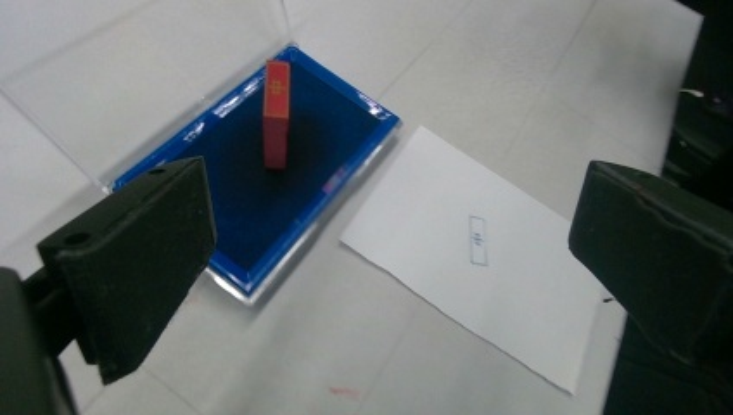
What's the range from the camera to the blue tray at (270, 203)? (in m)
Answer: Along the camera's viewing axis, the blue tray at (270, 203) is 0.185 m out.
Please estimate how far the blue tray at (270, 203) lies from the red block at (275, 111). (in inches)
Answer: A straight line from the blue tray at (270, 203) to the red block at (275, 111) would be 1.9 in long.
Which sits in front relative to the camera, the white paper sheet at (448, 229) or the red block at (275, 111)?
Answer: Between the red block at (275, 111) and the white paper sheet at (448, 229), the nearer to the camera turns out to be the red block.
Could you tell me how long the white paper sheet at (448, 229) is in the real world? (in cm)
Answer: In real life, the white paper sheet at (448, 229) is about 14.6 cm long.
